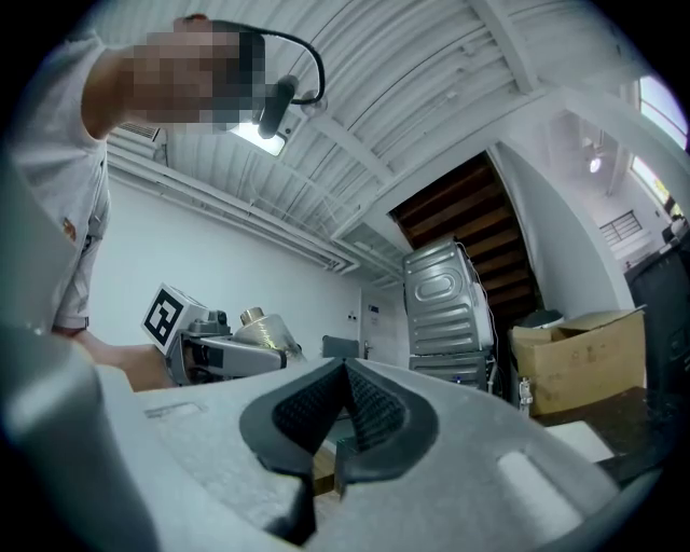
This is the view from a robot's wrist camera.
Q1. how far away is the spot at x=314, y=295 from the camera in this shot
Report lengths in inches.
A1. About 95.2 inches.

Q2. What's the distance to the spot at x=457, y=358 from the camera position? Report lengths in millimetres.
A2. About 798 millimetres.

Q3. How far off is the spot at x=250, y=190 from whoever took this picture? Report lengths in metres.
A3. About 1.832 metres.

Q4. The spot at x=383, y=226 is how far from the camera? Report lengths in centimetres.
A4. About 198.8 centimetres.

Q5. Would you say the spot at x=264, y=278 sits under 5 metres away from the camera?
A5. Yes.

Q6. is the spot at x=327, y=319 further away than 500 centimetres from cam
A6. No.

